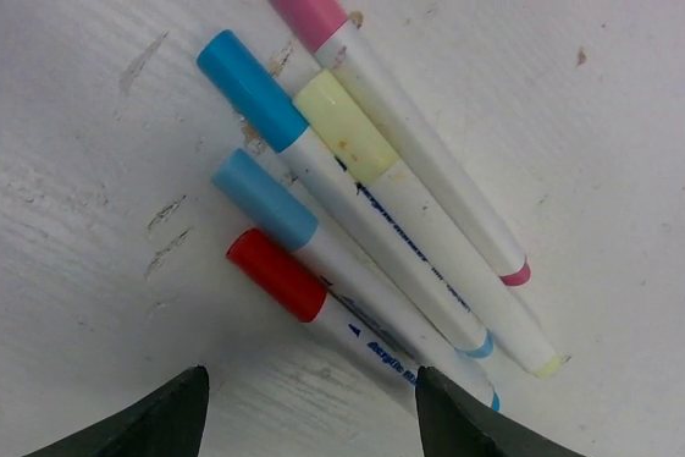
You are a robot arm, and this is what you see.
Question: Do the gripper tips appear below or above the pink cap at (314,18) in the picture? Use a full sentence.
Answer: The gripper tips appear below the pink cap at (314,18) in the picture.

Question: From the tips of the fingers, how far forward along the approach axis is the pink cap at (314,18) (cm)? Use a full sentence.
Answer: In the gripper's forward direction, the gap from the tips to the pink cap at (314,18) measures 4.9 centimetres.

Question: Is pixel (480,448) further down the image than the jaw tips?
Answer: Yes.

